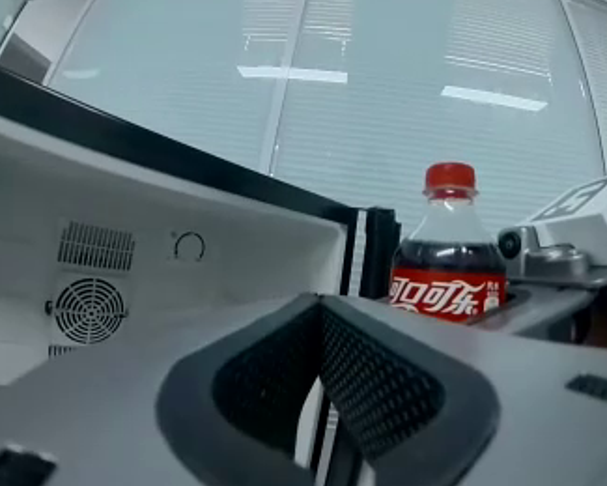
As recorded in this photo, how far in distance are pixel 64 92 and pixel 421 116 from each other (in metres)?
1.46

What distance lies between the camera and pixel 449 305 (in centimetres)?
13.3

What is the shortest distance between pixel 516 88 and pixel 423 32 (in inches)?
14.96

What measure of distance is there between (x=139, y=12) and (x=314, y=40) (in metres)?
0.88

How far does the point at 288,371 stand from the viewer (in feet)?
0.33

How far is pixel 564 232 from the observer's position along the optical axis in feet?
0.48

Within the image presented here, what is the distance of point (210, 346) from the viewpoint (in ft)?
0.26

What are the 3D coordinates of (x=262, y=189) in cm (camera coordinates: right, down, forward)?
(-3.1, -3.9, 20.9)

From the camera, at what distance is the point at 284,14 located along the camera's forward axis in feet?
2.62

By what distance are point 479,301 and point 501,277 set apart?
0.80 inches

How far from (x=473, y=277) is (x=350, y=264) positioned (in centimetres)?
19.6

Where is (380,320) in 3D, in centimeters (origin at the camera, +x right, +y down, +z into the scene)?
(2.5, 2.6, 9.3)

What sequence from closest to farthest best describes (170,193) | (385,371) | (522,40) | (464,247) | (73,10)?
(385,371), (464,247), (170,193), (522,40), (73,10)

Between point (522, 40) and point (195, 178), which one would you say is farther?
point (522, 40)

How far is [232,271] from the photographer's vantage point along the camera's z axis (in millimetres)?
416

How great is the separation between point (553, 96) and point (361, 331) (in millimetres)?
1144

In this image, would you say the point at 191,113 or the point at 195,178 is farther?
the point at 191,113

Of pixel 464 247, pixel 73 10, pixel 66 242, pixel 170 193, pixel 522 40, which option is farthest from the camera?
pixel 73 10

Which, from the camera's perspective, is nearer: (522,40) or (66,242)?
(66,242)

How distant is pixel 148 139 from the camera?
138 mm

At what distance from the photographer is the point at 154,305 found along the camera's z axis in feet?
1.21

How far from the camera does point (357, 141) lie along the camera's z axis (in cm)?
75.4

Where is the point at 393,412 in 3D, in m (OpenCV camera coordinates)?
(0.024, 0.049, 0.076)
